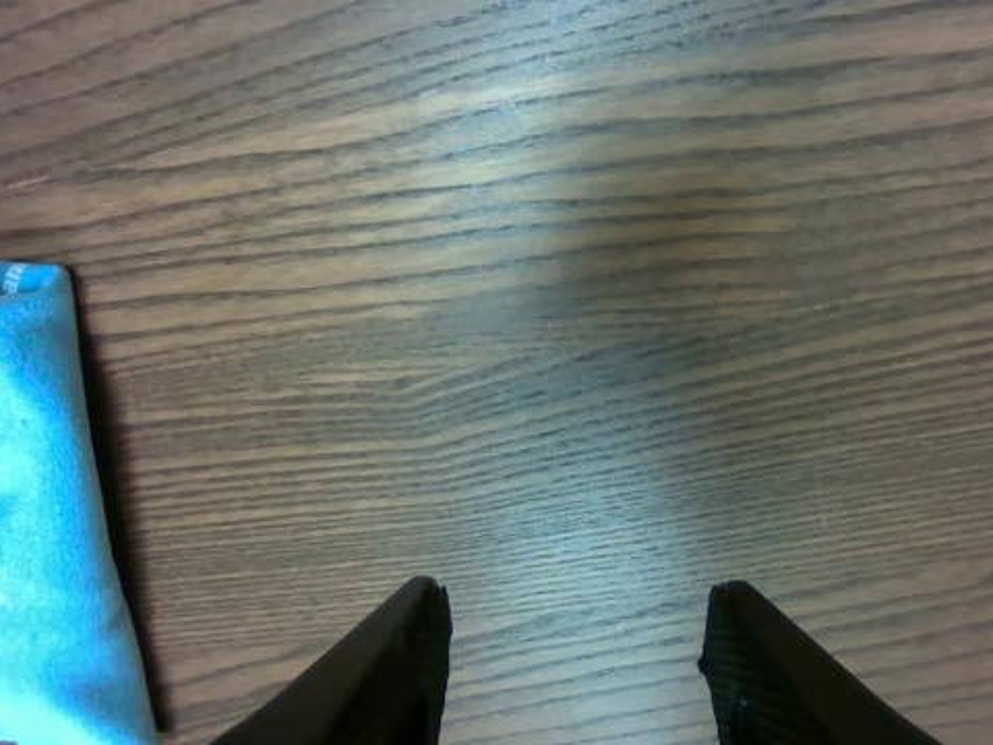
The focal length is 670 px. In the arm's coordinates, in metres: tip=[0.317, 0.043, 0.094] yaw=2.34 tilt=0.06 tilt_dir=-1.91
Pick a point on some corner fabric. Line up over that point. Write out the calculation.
Corner fabric: at (32, 673)
Spot straight below the gripper: (587, 361)
Offset right in the picture ≈ -0.184 m
Offset up in the picture ≈ -0.109 m
Picture right, in the arm's axes = (cos(yaw), sin(yaw)) = (cos(2.34), sin(2.34)) = (-0.696, 0.718)
Picture up, in the arm's axes = (-sin(yaw), cos(yaw)) = (-0.718, -0.696)
Move = offset right × picture right + offset up × picture up = -0.184 × (-0.696, 0.718) + (-0.109) × (-0.718, -0.696) = (0.206, -0.056) m
New position = tip + move = (0.317, 0.043) + (0.206, -0.056) = (0.523, -0.013) m
Distance to move = √(0.206² + (-0.056)²) = 0.213 m
Lined up to begin with (within 0.02 m)? 0.213 ≥ 0.02, so no
